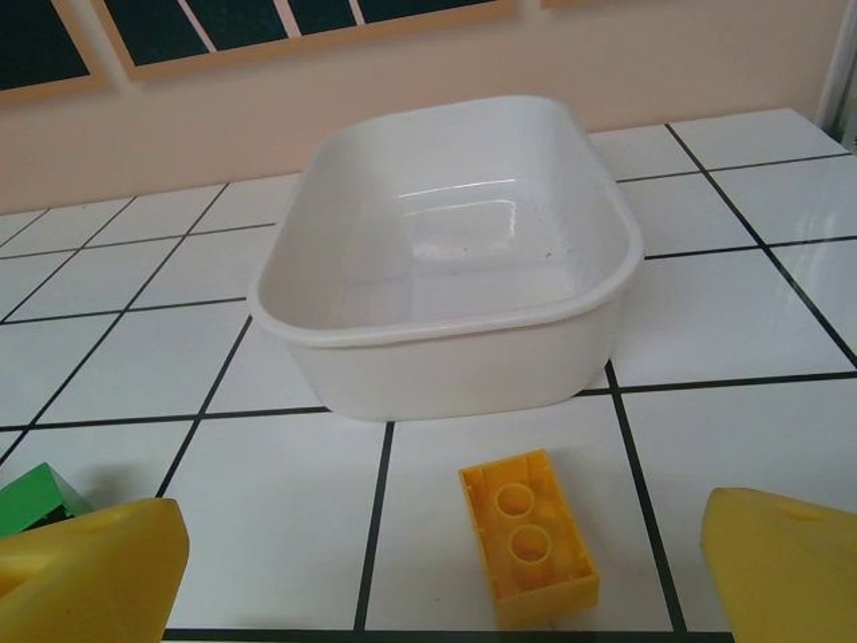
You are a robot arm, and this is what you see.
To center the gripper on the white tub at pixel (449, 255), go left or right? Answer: right
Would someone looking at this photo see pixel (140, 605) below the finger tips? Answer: yes
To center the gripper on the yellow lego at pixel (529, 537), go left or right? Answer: right
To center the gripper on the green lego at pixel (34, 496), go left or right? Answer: left
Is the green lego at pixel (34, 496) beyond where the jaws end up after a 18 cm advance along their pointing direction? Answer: no
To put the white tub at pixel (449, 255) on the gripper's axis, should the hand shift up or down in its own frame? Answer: down
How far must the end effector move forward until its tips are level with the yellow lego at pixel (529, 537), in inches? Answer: 2.0 in
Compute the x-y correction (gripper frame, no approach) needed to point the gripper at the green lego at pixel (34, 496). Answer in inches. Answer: 6.0 in to the left, then 2.9 in down
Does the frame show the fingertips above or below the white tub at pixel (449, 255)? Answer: below
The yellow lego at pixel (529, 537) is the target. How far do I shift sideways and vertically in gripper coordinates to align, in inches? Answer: 1.2 in to the right, then 2.4 in down
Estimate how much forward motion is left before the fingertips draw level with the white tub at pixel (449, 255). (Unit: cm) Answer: 25.7 cm
